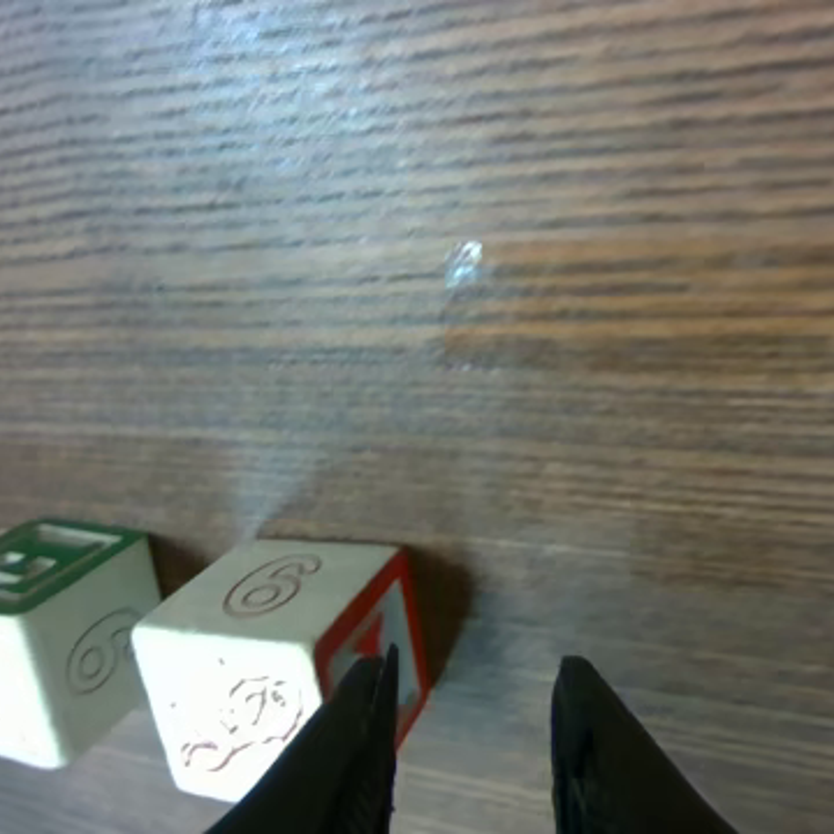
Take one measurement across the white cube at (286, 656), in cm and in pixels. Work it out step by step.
True size ≈ 3.9 cm
Edge pixels: (151, 702), (412, 615)
Size in pixels = √((412 - 151)² + (702 - 615)²) = 275 px
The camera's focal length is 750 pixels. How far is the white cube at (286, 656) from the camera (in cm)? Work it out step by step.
Distance from the camera = focal length × true size / size in pixels = 750 × 3.9 / 275 = 10.6 cm
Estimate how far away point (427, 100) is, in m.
0.10
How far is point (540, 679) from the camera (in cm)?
12.0
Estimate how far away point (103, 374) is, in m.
0.13
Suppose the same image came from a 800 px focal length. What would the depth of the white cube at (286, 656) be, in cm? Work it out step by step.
Distance from the camera = focal length × true size / size in pixels = 800 × 3.9 / 275 = 11.3 cm
